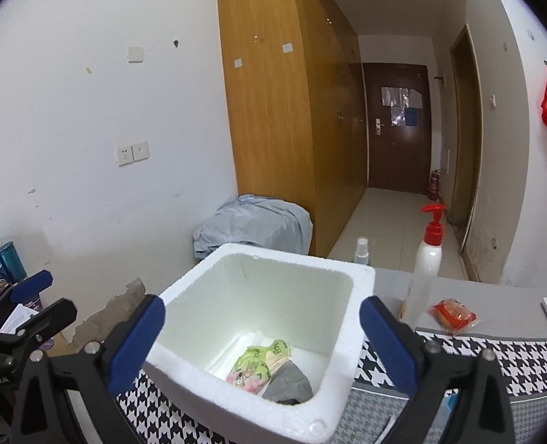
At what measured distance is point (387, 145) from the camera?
322.0 cm

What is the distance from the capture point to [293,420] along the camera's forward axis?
91mm

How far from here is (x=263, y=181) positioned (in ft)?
5.143

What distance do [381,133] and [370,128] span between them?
20.0cm

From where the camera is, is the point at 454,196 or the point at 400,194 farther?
the point at 400,194

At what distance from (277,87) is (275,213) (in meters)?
0.779

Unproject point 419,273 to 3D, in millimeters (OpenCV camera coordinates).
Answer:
(199, 68, 269)

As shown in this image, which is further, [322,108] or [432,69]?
[432,69]

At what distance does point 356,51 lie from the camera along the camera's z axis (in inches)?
100.06

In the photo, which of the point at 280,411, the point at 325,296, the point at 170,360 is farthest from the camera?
the point at 325,296

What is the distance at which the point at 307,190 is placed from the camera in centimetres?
144.0

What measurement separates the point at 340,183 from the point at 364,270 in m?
1.904

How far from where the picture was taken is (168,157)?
3.726 ft

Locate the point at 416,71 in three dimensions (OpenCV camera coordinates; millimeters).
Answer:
(2163, -2262, 2489)

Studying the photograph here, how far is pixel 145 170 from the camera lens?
1028mm

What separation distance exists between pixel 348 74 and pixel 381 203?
1.713 m

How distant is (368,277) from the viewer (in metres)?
0.202

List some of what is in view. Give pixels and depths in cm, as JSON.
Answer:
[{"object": "foam box", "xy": [246, 421], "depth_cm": 9.4}, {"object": "red packet", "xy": [453, 313], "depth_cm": 28.2}, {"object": "green packet", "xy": [262, 363], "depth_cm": 22.8}, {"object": "grey cloth", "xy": [288, 384], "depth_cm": 21.8}]
